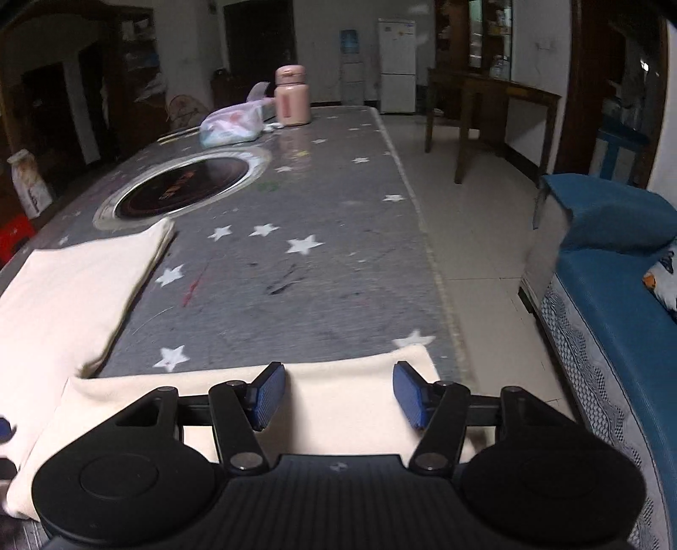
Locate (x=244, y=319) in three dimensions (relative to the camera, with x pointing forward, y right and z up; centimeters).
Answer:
(21.0, -6.5, -1.8)

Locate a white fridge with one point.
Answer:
[397,66]

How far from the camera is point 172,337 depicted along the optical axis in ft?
0.652

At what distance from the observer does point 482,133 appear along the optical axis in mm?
2732

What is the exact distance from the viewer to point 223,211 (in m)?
0.338

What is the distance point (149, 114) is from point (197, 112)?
0.663 metres

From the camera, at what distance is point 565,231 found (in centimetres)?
74.1

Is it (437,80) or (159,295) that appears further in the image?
(437,80)

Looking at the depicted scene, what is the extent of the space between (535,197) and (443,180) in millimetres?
693

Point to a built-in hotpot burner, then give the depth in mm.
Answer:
(182,191), 419 mm

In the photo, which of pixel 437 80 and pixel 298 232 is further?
pixel 437 80

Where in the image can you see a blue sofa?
(614, 288)

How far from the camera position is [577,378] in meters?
0.672

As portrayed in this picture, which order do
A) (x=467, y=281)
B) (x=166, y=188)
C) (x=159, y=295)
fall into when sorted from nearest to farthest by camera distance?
1. (x=159, y=295)
2. (x=166, y=188)
3. (x=467, y=281)

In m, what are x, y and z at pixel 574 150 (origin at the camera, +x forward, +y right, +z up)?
(1.549, 1.634, 0.981)

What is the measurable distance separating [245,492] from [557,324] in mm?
1027

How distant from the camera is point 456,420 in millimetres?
72

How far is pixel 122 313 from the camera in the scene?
0.206 metres

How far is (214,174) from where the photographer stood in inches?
17.90

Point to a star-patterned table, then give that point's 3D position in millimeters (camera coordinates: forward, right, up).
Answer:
(322, 271), at (244, -13, 17)
